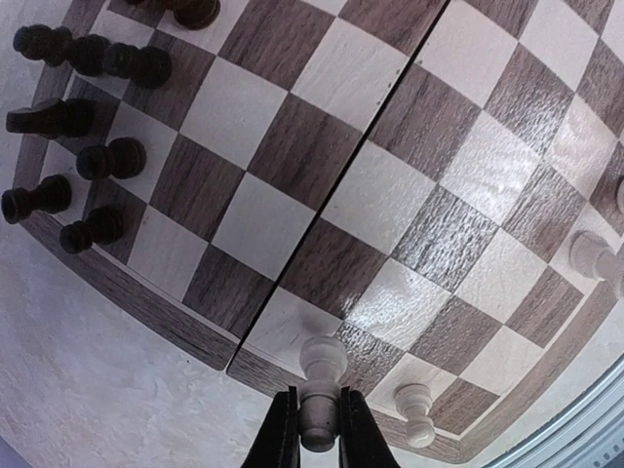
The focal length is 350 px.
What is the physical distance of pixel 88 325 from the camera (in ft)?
0.580

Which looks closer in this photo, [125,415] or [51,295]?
[51,295]

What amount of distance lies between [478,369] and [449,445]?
0.053m

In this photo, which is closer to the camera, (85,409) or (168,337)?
(168,337)

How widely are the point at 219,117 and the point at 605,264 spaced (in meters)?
0.149

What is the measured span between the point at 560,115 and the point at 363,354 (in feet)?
0.396

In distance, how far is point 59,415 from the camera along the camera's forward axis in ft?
0.706

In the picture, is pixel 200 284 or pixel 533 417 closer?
pixel 200 284

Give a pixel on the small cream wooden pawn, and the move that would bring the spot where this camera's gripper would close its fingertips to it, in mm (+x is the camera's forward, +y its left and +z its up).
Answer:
[321, 360], offset (17, -1, 8)

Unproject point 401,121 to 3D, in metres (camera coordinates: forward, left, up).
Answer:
(0.106, -0.029, 0.037)

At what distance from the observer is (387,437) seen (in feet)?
0.480

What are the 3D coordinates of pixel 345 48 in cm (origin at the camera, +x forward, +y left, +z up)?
(10.1, -1.1, 6.1)

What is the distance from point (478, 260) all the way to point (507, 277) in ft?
0.051

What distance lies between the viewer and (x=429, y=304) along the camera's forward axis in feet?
0.406

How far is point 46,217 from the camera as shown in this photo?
0.428ft

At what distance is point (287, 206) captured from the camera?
118 mm

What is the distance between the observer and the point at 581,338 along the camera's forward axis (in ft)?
0.406

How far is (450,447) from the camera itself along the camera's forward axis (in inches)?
5.78
